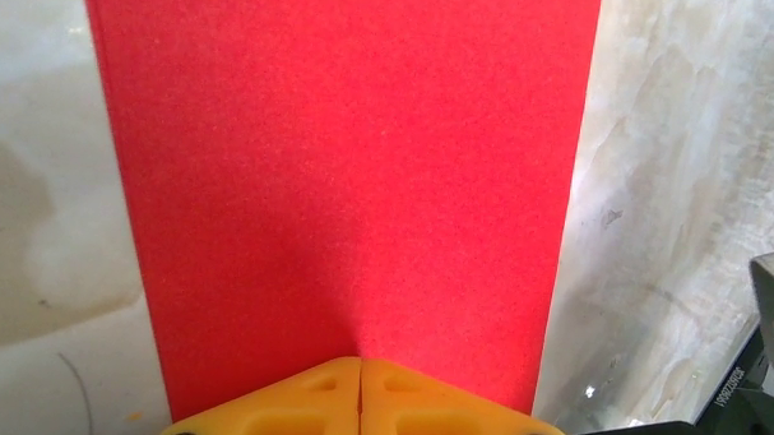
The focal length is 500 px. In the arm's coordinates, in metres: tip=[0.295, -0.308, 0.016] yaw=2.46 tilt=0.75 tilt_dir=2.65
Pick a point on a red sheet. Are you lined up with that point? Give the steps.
Red sheet: at (344, 73)
Spot straight below the gripper: (357, 379)
Offset right in the picture ≈ -0.003 m
Offset up in the picture ≈ 0.056 m
Picture right, in the arm's axes = (cos(yaw), sin(yaw)) = (cos(2.46), sin(2.46)) = (-0.777, 0.630)
Picture up, in the arm's axes = (-sin(yaw), cos(yaw)) = (-0.630, -0.777)
Move = offset right * picture right + offset up * picture up = -0.003 * (-0.777, 0.630) + 0.056 * (-0.630, -0.777) = (-0.033, -0.045) m
Goal = tip + move = (0.295, -0.308) + (-0.033, -0.045) = (0.262, -0.353) m
Distance to move = sqrt((-0.033)^2 + (-0.045)^2) = 0.056 m
Lined up (within 0.02 m)? 0.056 >= 0.02, so no
